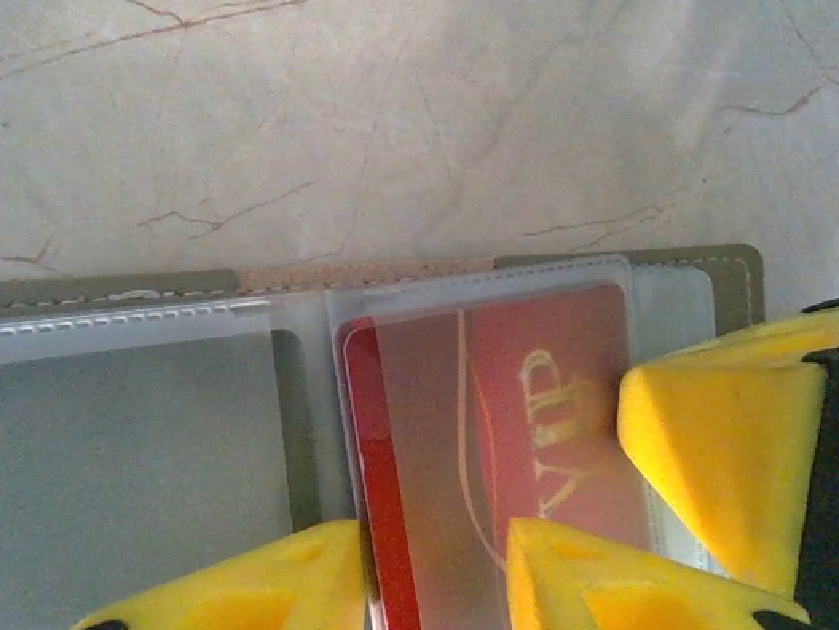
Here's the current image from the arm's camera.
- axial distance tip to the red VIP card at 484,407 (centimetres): 1.5
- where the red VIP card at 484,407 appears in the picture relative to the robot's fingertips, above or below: above
